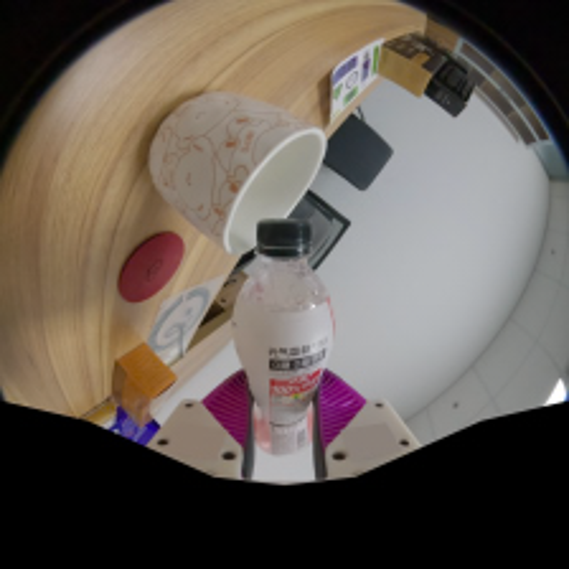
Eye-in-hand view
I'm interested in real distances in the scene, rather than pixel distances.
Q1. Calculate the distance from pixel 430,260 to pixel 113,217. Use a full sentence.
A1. In the real scene, pixel 430,260 and pixel 113,217 are separated by 64.9 inches, point to point.

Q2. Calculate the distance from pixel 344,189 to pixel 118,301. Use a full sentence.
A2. In the real scene, pixel 344,189 and pixel 118,301 are separated by 57.0 inches, point to point.

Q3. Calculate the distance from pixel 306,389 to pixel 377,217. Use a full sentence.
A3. In the real scene, pixel 306,389 and pixel 377,217 are separated by 57.2 inches, point to point.

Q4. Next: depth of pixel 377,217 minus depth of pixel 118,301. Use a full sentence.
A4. Subtracting the depth of pixel 118,301 from that of pixel 377,217 gives 45.7 inches.

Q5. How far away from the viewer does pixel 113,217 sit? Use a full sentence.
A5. In this image, the depth of pixel 113,217 is roughly 4.5 inches.

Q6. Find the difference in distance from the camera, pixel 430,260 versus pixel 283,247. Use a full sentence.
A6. Pixel 430,260 is farther from the camera than pixel 283,247 by 47.6 inches.

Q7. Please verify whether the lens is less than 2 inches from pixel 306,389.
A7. no

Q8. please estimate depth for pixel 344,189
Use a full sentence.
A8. The camera sees pixel 344,189 at a depth of 53.0 inches.

